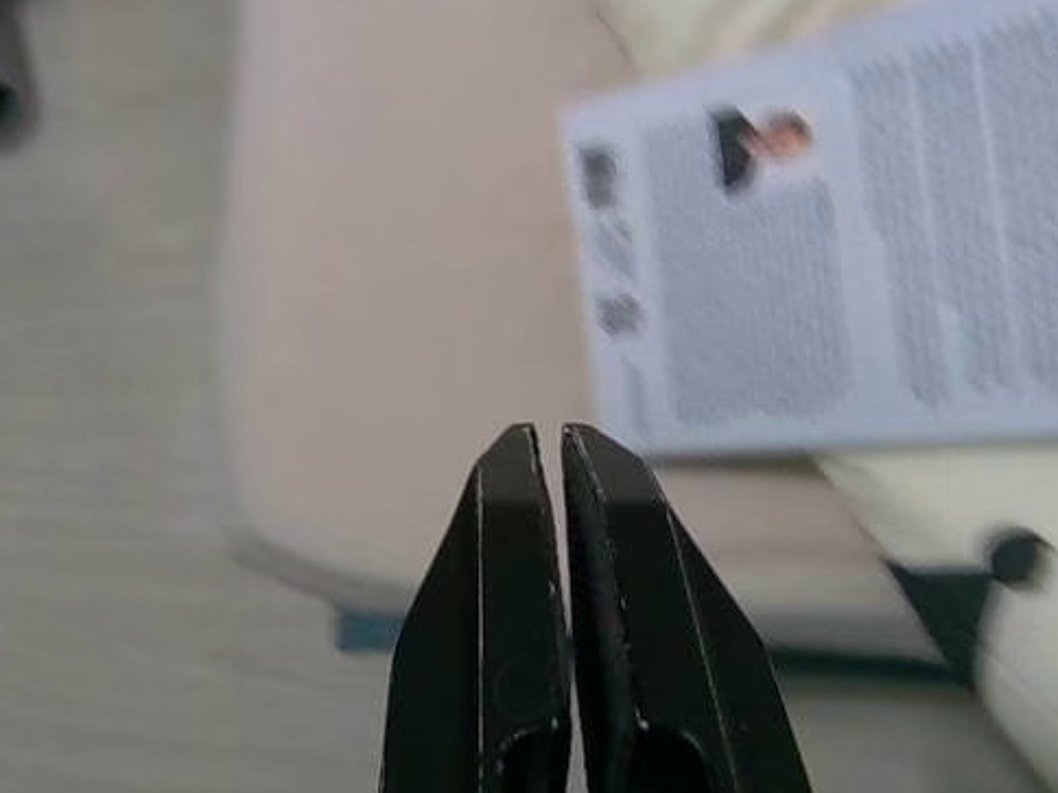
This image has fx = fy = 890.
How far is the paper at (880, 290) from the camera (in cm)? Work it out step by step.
Real size ≈ 14.3 cm
Endpoints: (868, 21), (887, 442)
Apparent size = sqrt((887 - 868)^2 + (442 - 21)^2) = 421 px
Distance from the camera = focal length * real size / apparent size = 890 * 14.3 / 421 = 30.2 cm
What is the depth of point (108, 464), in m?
0.911
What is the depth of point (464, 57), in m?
0.432
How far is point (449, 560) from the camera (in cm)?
8.3
